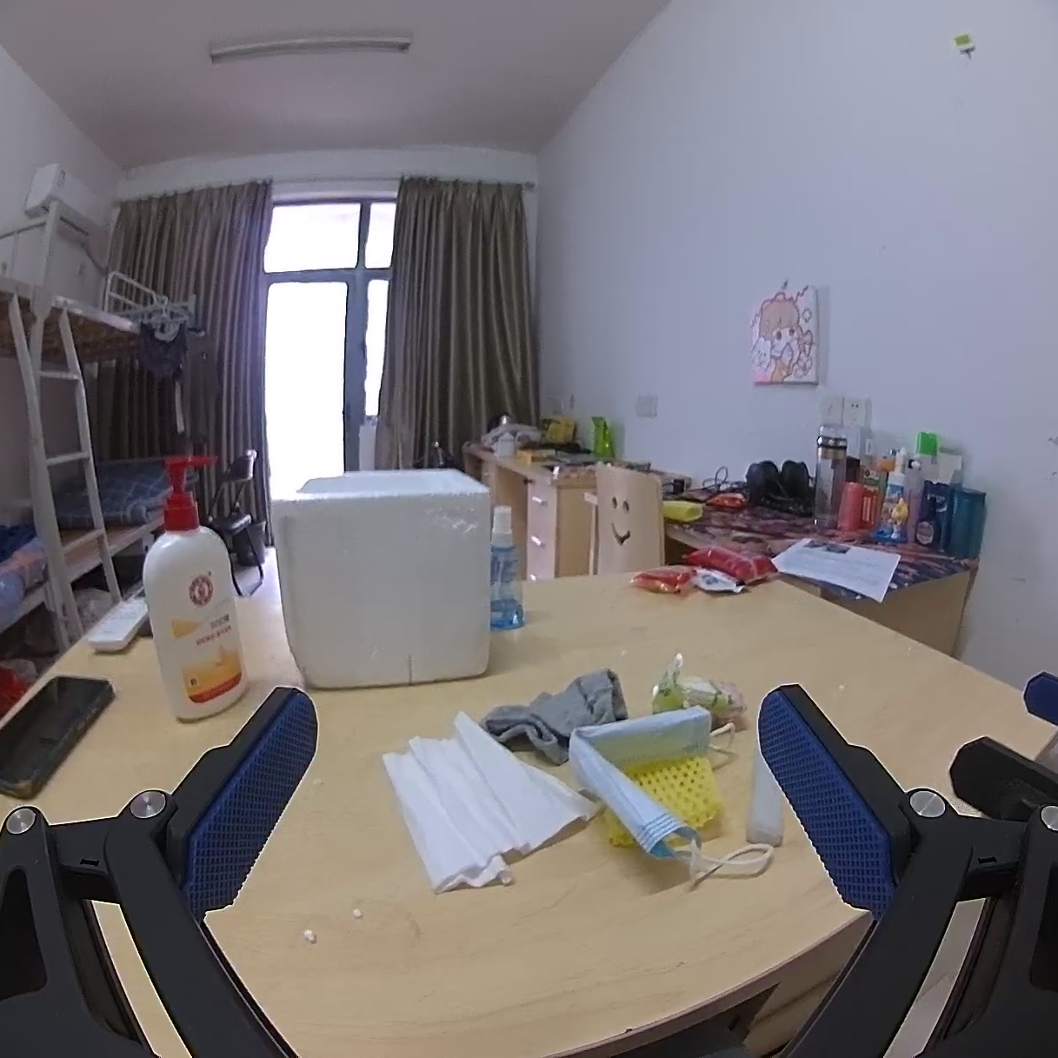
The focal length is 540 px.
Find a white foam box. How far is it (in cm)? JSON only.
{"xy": [384, 553], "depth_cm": 39.9}
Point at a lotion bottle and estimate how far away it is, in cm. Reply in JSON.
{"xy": [191, 601], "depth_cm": 32.7}
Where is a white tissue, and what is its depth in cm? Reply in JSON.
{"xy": [471, 801], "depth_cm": 27.8}
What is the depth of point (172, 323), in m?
2.283
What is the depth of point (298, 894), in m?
0.203
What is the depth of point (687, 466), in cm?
204.6
